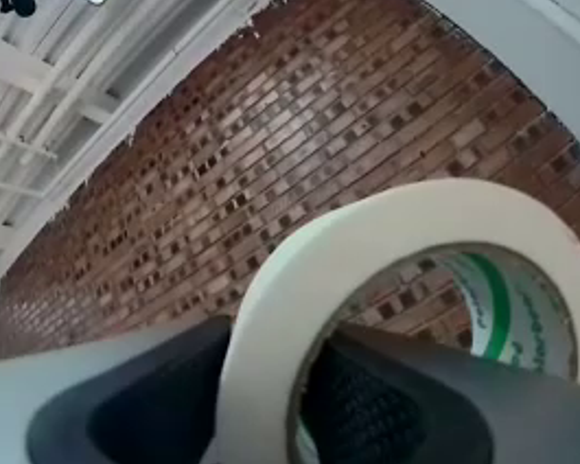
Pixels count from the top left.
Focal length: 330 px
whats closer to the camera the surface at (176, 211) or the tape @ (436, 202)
The tape @ (436, 202)
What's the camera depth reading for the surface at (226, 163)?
Approximately 1.32 m
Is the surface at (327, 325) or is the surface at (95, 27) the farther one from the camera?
The surface at (95, 27)
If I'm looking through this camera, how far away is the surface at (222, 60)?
Approximately 1.41 m
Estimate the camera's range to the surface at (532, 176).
Approximately 0.81 m
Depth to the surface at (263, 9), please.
Approximately 1.33 m
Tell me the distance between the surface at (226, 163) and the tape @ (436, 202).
Approximately 1.30 m
